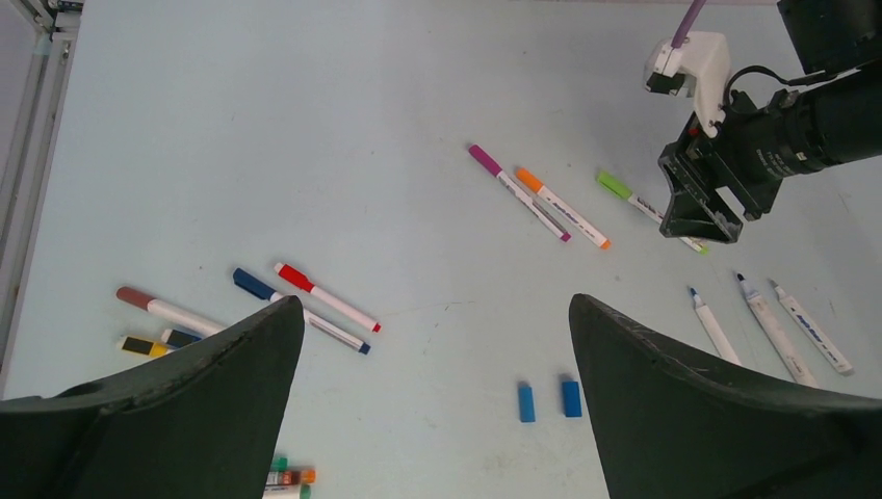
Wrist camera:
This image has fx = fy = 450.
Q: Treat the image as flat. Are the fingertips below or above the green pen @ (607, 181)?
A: below
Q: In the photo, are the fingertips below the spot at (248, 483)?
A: no
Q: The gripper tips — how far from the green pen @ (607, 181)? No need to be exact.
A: 39 cm
